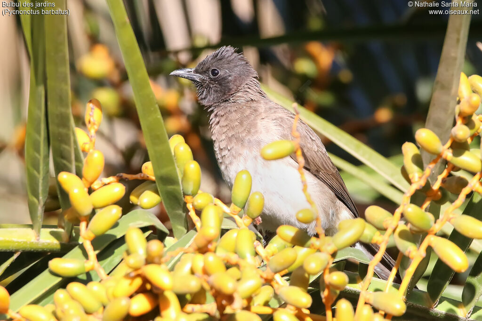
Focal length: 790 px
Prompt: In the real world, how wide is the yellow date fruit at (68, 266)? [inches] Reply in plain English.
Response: Looks like 0.3 inches.

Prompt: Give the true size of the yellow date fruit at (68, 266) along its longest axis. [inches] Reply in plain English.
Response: Maybe 0.8 inches.

